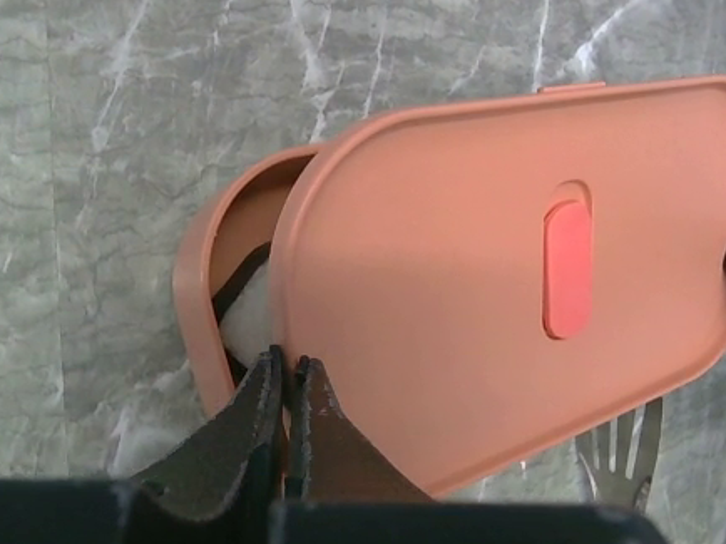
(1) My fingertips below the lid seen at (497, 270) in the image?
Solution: yes
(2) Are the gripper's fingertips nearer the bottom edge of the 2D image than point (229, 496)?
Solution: no
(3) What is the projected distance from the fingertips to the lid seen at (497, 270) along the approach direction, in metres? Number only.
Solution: 0.036
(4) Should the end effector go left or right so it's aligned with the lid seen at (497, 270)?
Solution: right
